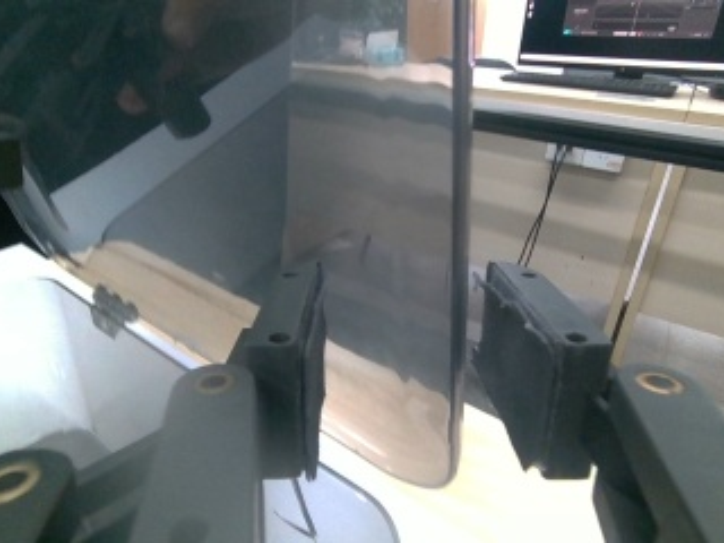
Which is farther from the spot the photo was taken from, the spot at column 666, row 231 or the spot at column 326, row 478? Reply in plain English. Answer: Of the pair the spot at column 666, row 231 and the spot at column 326, row 478, the one farther out is the spot at column 666, row 231.
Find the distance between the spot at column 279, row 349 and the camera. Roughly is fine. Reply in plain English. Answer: Along the camera's viewing axis, the spot at column 279, row 349 is 7 centimeters out.
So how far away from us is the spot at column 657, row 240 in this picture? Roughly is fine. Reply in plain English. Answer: From where the picture was taken, the spot at column 657, row 240 is about 115 centimeters away.
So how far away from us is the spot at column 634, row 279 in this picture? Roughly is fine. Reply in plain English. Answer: The depth at the spot at column 634, row 279 is 121 centimeters.
